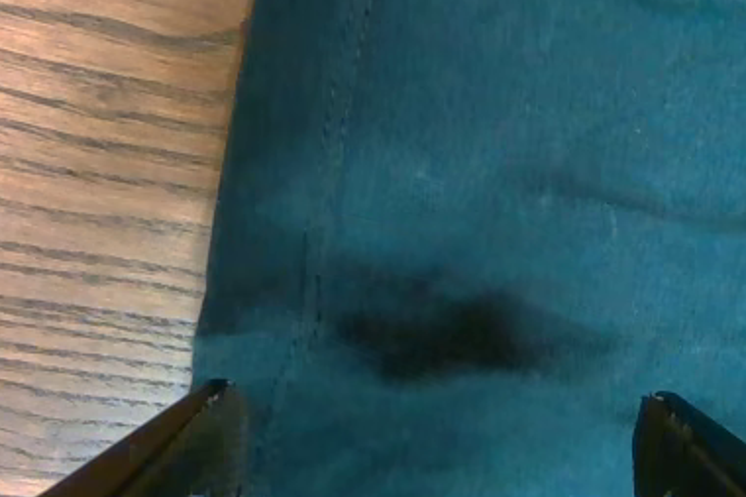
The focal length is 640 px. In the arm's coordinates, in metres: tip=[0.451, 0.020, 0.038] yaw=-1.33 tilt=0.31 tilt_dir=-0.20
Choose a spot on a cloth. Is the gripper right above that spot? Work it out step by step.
Cloth: at (593, 191)
Where the gripper would land: (413, 308)
Offset right in the picture ≈ 0.039 m
Offset up in the picture ≈ 0.024 m
Picture right, in the arm's axes = (cos(yaw), sin(yaw)) = (cos(-1.33), sin(-1.33)) = (0.238, -0.971)
Picture up, in the arm's axes = (-sin(yaw), cos(yaw)) = (0.971, 0.238)
Move = offset right * picture right + offset up * picture up = 0.039 * (0.238, -0.971) + 0.024 * (0.971, 0.238) = (0.033, -0.032) m
Target = tip + move = (0.451, 0.020) + (0.033, -0.032) = (0.484, -0.012) m
Length of the move = sqrt(0.033^2 + (-0.032)^2) = 0.046 m
Lined up (within 0.02 m)? 0.046 >= 0.02, so no
